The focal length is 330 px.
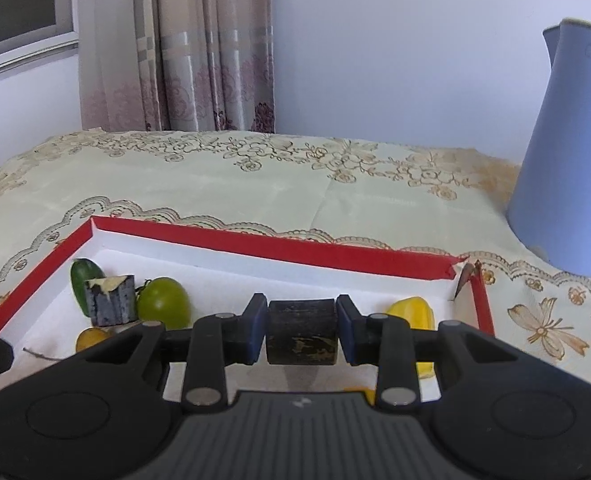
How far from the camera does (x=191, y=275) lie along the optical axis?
0.824ft

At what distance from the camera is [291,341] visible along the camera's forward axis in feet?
0.42

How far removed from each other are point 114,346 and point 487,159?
516 mm

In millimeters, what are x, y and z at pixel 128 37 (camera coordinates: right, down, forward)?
(-437, -517, 665)

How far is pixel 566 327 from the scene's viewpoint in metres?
0.19

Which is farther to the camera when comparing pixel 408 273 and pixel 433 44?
pixel 433 44

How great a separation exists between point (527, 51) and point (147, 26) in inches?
41.65

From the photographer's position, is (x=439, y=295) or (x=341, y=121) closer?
(x=439, y=295)

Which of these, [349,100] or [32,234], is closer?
[32,234]

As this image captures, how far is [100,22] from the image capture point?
0.61m

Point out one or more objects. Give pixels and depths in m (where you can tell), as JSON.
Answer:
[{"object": "blue kettle", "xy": [588, 151]}, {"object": "box", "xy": [266, 246], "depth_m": 0.239}]

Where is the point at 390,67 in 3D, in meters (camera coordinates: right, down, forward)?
(0.300, -0.541, 0.919)

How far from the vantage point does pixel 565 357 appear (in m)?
0.17

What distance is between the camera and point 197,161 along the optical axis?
1.402 ft

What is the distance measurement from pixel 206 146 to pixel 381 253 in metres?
0.36

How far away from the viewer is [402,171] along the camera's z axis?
0.40 m

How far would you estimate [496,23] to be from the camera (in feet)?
2.20

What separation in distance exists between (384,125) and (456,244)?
855 millimetres
